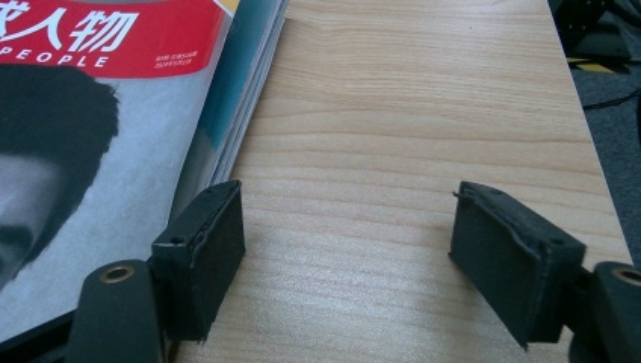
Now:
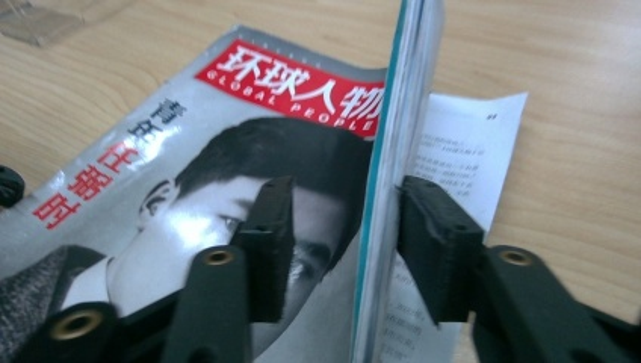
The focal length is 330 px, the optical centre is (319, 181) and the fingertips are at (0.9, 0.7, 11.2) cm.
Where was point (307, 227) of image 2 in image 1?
[3, 204]
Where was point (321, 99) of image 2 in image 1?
[44, 33]
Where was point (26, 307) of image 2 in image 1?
out of view
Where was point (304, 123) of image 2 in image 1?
[16, 67]
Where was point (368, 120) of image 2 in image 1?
[103, 53]
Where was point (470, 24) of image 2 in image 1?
out of view
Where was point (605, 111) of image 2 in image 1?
out of view
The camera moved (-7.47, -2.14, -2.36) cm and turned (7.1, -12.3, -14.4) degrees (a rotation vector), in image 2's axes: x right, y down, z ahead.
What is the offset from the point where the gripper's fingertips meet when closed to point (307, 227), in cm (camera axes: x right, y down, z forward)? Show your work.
Same point in image 1: (3, 204)
Lens distortion: small
Corrected for the turn = (3, 204) rotated by (-7.1, 12.3, 14.4) degrees = (115, 179)
Disparity in x = 115 - 307 = -192 px
Pixels from centre = 115 - 319 = -204 px
Depth = (focal length * move right - pixels from centre * move ahead) / disparity = (330 * (-7.47) - (-204) * (-2.36)) / (-192) = (-2465.1 - 481.44) / (-192) = -2946.54 / (-192) = 15.3 cm
Right of the camera = (x - centre x) * depth / focal length = (307 - 319) * 15.3 / 330 = -0.6 cm
Down from the camera = (y - centre y) * depth / focal length = (227 - 181) * 15.3 / 330 = 2.1 cm
From the fingertips = (right, down, depth) - fingertips = (-0.6, 2.1, 15.3) - (0.9, 0.7, 11.2) = (-1.5, 1.4, 4.1) cm
If I closed now, would that point be between the fingertips? no
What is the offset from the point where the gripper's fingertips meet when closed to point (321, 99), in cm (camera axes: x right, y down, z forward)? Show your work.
Same point in image 1: (44, 33)
Lens distortion: small
Corrected for the turn = (44, 33) rotated by (-7.1, 12.3, 14.4) degrees = (188, 50)
Disparity in x = 188 - 321 = -133 px
Pixels from centre = 188 - 319 = -131 px
Depth = (focal length * move right - pixels from centre * move ahead) / disparity = (330 * (-7.47) - (-131) * (-2.36)) / (-133) = (-2465.1 - 309.16) / (-133) = -2774.26 / (-133) = 20.9 cm
Right of the camera = (x - centre x) * depth / focal length = (321 - 319) * 20.9 / 330 = 0.1 cm
Down from the camera = (y - centre y) * depth / focal length = (99 - 181) * 20.9 / 330 = -5.2 cm
From the fingertips = (right, down, depth) - fingertips = (0.1, -5.2, 20.9) - (0.9, 0.7, 11.2) = (-0.8, -5.9, 9.7) cm
If I closed now, would that point be between the fingertips? no
